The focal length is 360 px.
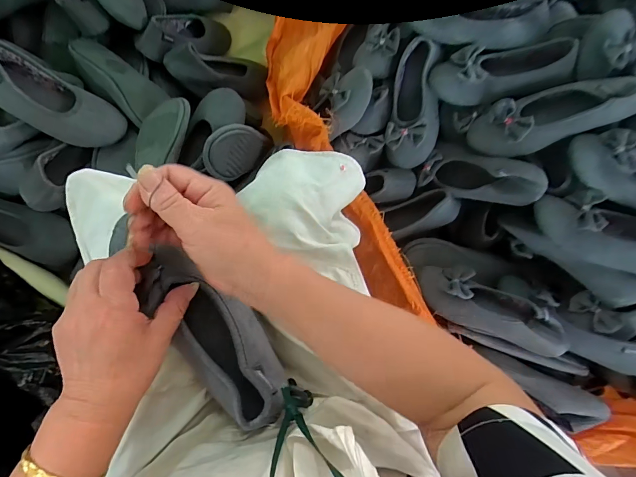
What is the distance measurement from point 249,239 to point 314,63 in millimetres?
565

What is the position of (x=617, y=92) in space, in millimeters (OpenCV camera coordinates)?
(469, -231, 606)

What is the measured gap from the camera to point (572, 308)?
65.6cm

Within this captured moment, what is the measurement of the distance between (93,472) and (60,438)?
1.38 inches

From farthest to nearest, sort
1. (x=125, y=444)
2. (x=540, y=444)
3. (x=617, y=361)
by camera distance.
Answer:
1. (x=617, y=361)
2. (x=125, y=444)
3. (x=540, y=444)

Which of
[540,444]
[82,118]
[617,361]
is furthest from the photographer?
[617,361]

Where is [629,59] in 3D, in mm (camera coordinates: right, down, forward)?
(503, -291, 626)

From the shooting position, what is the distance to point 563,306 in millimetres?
659

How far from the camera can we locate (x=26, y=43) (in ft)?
2.16

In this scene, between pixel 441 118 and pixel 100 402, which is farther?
pixel 441 118

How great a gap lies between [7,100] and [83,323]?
0.52 meters

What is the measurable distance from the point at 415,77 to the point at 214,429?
677mm

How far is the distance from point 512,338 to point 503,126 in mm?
359

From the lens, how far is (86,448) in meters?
0.24

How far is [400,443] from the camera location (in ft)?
1.21

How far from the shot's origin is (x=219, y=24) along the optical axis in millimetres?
828

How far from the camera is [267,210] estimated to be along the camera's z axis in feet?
1.24

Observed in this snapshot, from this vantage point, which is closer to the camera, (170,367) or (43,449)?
(43,449)

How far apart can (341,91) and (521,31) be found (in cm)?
33.5

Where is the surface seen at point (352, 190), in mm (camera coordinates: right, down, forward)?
(40, -60, 444)

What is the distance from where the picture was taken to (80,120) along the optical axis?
1.908ft

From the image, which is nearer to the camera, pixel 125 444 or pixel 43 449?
pixel 43 449

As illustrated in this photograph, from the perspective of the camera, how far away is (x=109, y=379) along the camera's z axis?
0.25 meters
